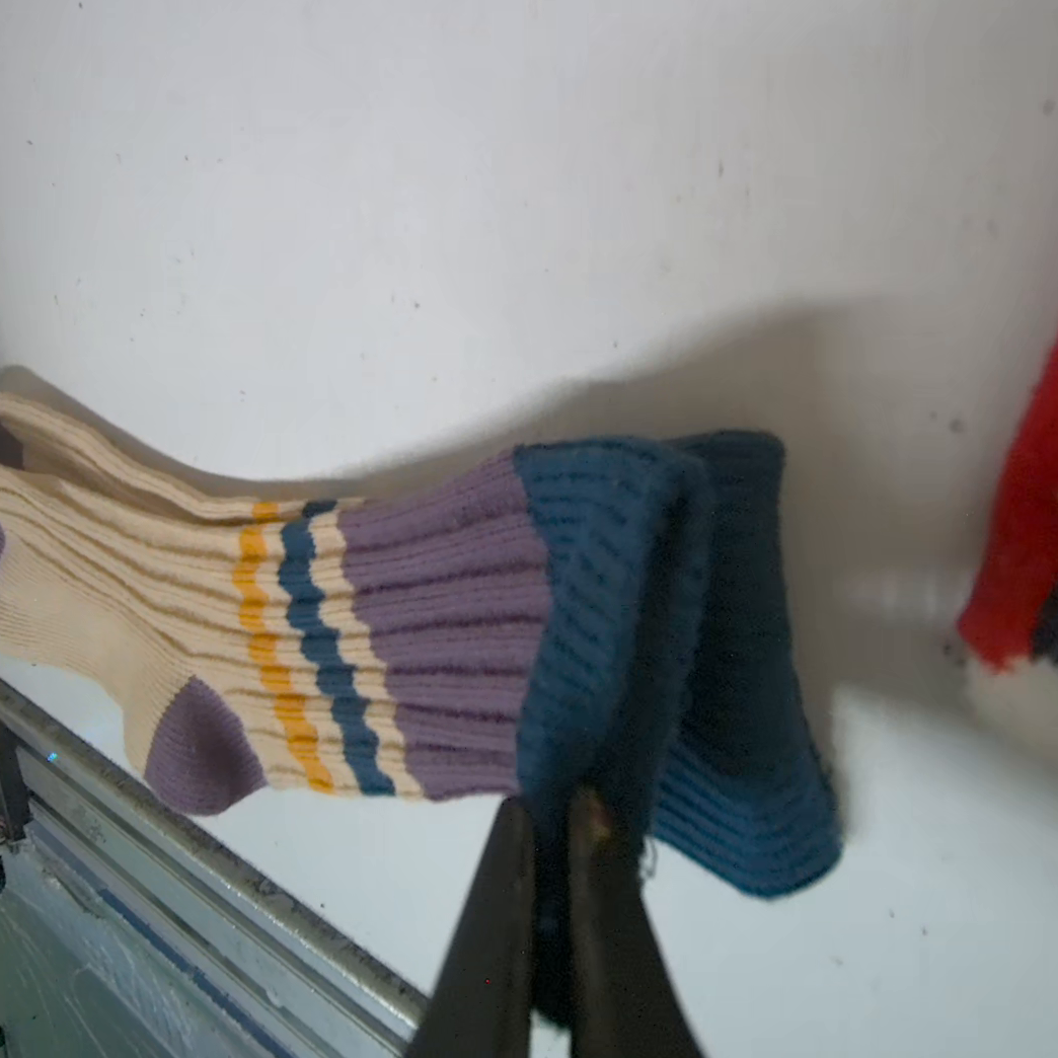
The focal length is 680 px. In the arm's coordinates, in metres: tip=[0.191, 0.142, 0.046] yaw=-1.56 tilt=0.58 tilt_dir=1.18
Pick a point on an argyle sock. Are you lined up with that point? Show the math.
Argyle sock: pixel (466, 638)
Where the gripper would land: (644, 686)
Gap right in the image: about -0.035 m
Gap up in the image: about 0.003 m
Image right, in the arm's axes = (cos(yaw), sin(yaw)) = (cos(-1.56), sin(-1.56)) = (0.011, -1.000)
Image up, in the arm's axes = (-sin(yaw), cos(yaw)) = (1.000, 0.011)
Move = gap right * image right + gap up * image up = -0.035 * (0.011, -1.000) + 0.003 * (1.000, 0.011) = (0.003, 0.035) m
New position = tip + move = (0.191, 0.142) + (0.003, 0.035) = (0.194, 0.177) m
Distance to move = sqrt(0.003^2 + 0.035^2) = 0.035 m
Lined up (within 0.02 m)? 0.035 >= 0.02, so no
